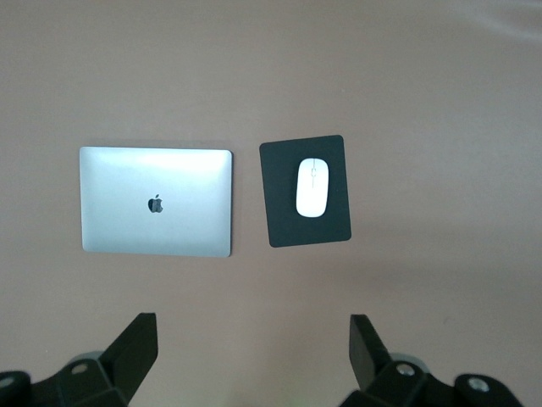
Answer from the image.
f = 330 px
the surface at column 324, row 142 distance from viewpoint: 639 millimeters
true distance the surface at column 23, row 77 to the surface at column 104, row 241: 358 millimeters
apple logo pixel: column 155, row 203
